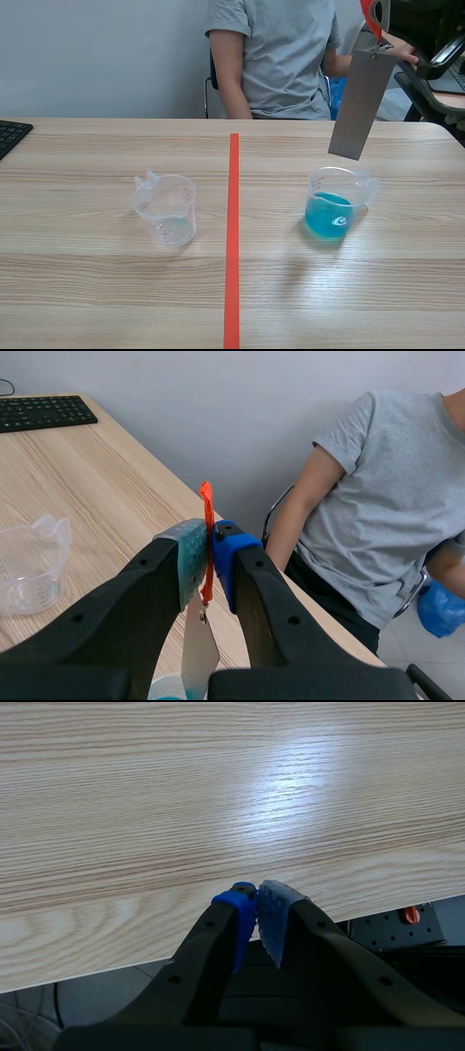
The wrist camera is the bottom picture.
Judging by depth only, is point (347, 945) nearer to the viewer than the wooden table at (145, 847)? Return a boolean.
True
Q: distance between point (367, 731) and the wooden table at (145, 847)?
I get 17.5 centimetres.
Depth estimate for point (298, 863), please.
Point (298, 863) sits about 17.0 centimetres away.
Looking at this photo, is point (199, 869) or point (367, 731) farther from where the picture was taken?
That would be point (367, 731).
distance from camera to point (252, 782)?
About 17.9 centimetres from the camera.
